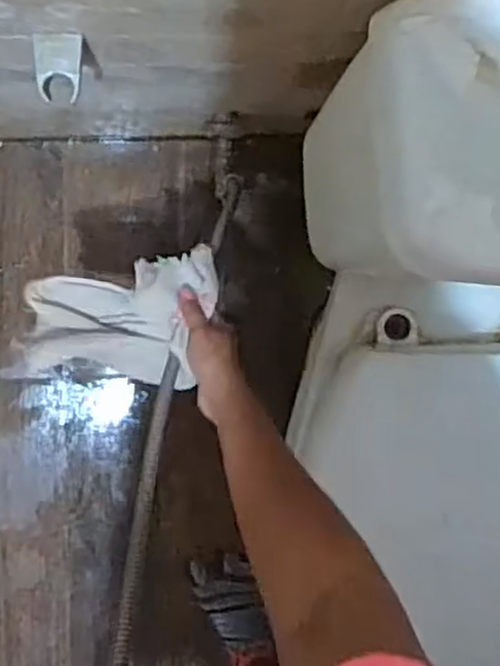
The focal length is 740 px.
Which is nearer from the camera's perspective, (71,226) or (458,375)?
(458,375)

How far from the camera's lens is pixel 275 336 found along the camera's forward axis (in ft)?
3.801

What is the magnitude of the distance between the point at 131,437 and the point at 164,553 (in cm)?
20.1

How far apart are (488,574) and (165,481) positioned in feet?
1.775

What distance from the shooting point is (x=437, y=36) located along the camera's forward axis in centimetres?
41.0

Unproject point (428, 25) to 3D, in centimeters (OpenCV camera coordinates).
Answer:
(9.9, -17.2, 40.8)

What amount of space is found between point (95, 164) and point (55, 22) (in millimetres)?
559

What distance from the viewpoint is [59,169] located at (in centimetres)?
108.4

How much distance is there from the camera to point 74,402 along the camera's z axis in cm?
112.7

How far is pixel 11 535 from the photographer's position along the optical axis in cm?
113.0

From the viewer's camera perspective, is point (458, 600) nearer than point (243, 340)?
Yes

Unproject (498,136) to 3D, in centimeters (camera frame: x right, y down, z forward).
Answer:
(14.0, -11.1, 42.2)

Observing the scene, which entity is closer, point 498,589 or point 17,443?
point 498,589

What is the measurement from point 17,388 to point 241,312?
1.211 feet

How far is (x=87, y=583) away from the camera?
113.9 cm

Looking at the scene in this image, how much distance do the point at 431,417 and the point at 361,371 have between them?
86 mm

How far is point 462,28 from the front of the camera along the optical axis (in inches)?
16.32

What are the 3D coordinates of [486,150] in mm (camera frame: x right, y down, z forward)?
(133, -104, 422)

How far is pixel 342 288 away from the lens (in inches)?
31.61

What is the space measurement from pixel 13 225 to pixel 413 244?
2.637 ft

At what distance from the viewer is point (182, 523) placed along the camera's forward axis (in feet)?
3.846
